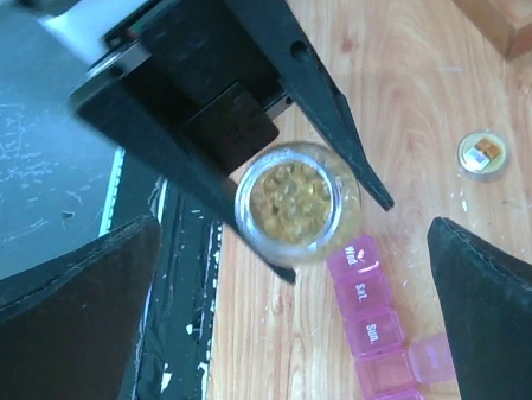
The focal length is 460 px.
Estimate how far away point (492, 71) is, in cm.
41.5
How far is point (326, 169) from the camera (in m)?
0.17
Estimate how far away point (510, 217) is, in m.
0.36
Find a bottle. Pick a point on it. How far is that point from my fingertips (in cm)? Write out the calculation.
Where the fingertips would meet: pixel (292, 230), depth ≈ 14.9 cm
Bottle: pixel (299, 195), depth ≈ 16.9 cm
Ahead = object depth - fingertip depth = 16.9 - 14.9 = 2.0 cm
Right of the fingertips ≈ 0.1 cm
Down from the fingertips ≈ -1.0 cm
Total distance = √(ahead² + right² + down²) = √(2.0² + 0.1² + (-1.0)²) = 2.2 cm
